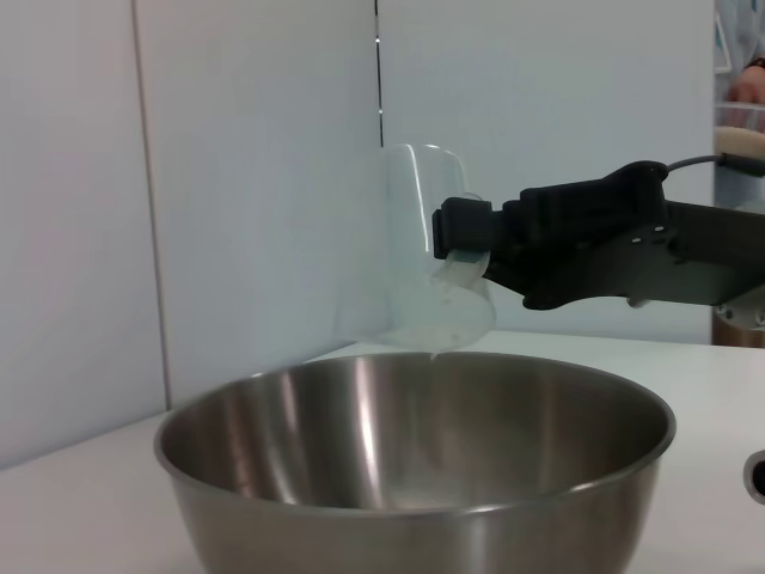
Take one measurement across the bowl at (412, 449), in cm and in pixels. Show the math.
Physical span: about 18.4 cm
Edge pixels: (160, 463), (660, 463)
Span in the image = 660 - 160 = 500 px
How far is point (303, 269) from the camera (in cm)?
82.0
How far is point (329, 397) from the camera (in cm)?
42.4
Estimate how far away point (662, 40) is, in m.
0.792
